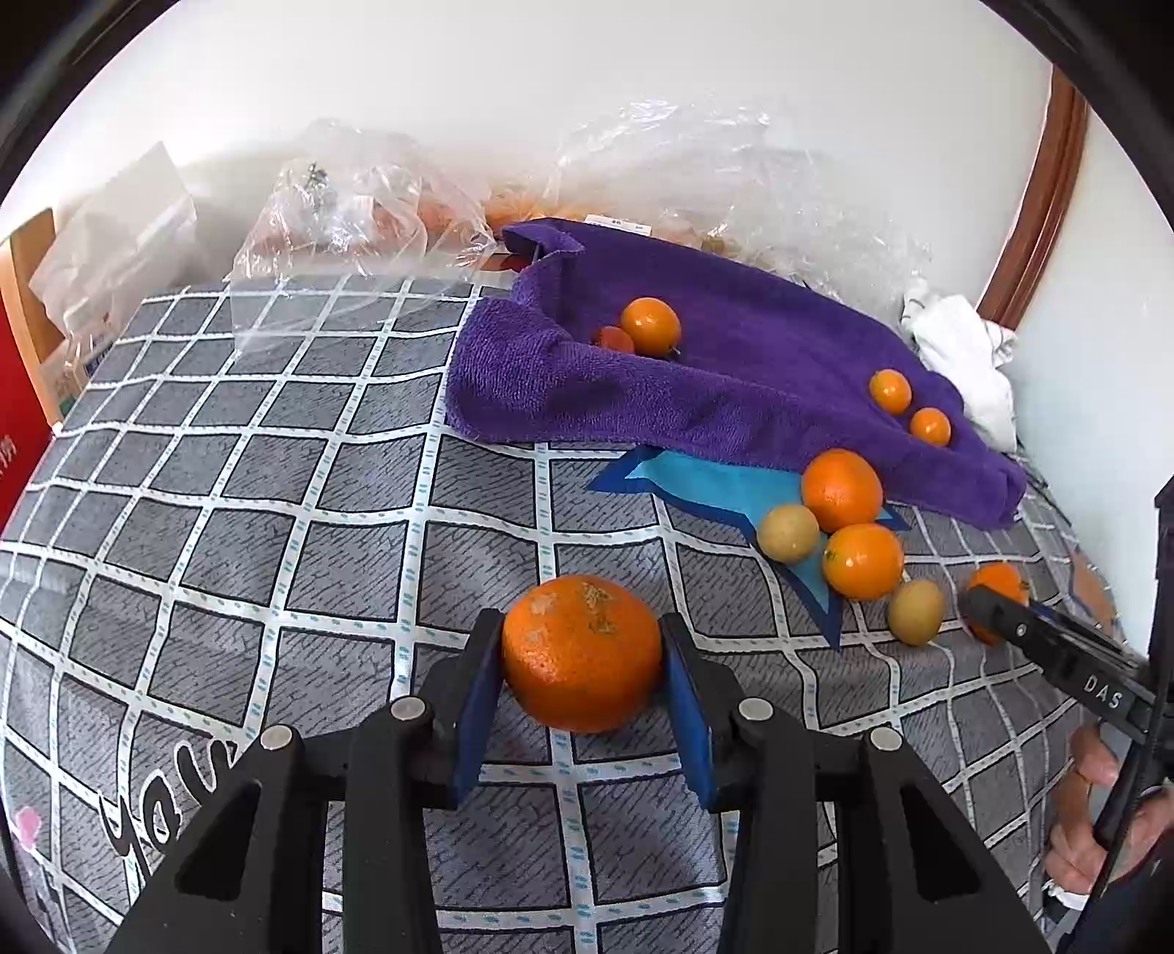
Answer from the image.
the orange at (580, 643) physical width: 3.7 cm
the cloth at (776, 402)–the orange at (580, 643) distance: 13.5 cm
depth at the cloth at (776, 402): 17.3 cm
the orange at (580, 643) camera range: 9.6 cm
